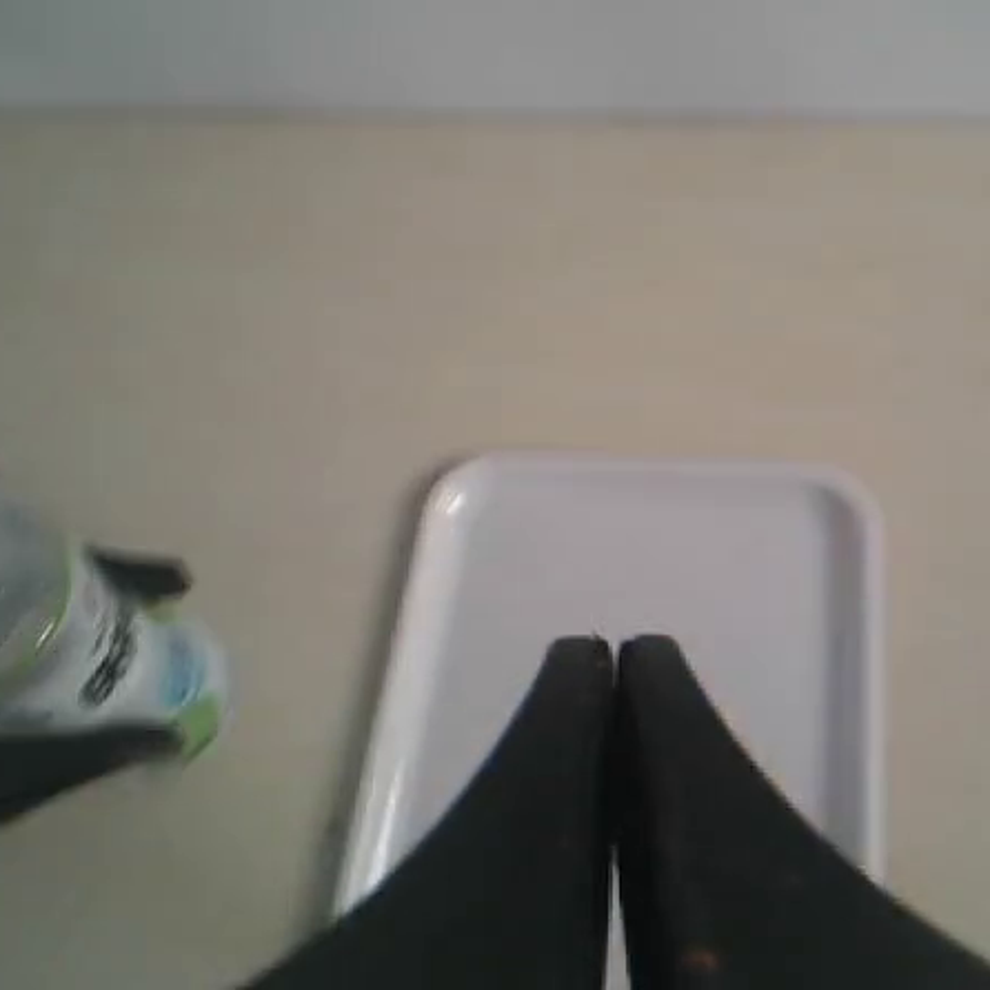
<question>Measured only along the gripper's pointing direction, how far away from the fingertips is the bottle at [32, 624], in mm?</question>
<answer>201 millimetres</answer>
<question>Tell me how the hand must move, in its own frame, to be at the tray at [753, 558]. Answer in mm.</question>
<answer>62 millimetres to the right, then 136 millimetres down, then 294 millimetres forward</answer>
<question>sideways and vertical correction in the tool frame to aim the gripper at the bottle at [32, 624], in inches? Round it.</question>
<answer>7 inches to the left, then 4 inches down</answer>
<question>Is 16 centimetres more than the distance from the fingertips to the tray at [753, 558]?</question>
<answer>no</answer>
